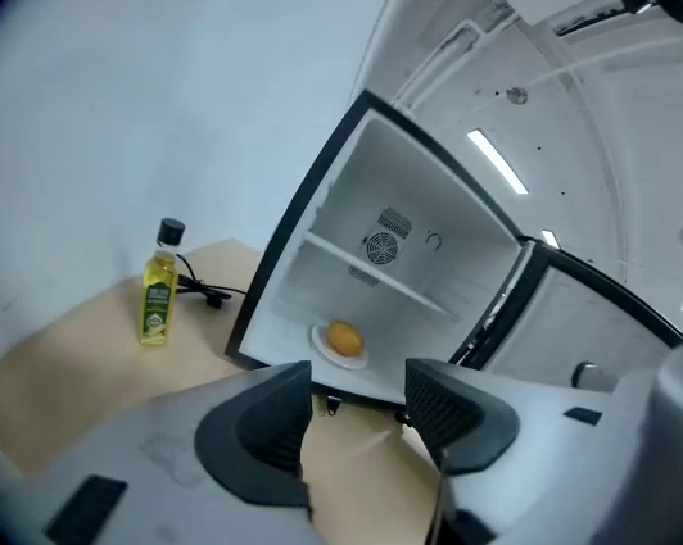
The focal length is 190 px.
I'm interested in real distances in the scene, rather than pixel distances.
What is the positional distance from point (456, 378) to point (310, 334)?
0.41m

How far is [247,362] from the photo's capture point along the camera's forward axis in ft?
0.97

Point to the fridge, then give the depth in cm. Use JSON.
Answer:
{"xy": [390, 260], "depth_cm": 47.1}

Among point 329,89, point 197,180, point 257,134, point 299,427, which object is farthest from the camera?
point 329,89

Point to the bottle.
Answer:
(158, 286)

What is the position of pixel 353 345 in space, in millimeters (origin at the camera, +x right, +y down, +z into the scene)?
(25, 158, 402)

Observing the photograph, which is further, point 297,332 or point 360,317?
point 360,317

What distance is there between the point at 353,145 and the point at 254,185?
697 millimetres

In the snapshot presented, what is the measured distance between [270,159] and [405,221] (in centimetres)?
66.7

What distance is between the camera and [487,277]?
330 mm

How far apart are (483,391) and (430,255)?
1.593ft

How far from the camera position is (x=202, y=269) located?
48.6 cm

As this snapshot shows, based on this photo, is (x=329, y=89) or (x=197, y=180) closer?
(x=197, y=180)

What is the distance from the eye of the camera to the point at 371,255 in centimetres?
46.1

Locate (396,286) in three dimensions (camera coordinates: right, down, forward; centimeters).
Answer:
(9.3, 2.5, 32.3)

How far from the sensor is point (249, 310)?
0.27 m

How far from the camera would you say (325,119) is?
111.3 cm

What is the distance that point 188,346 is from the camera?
27.8 cm

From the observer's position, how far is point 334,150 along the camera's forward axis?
0.22 m
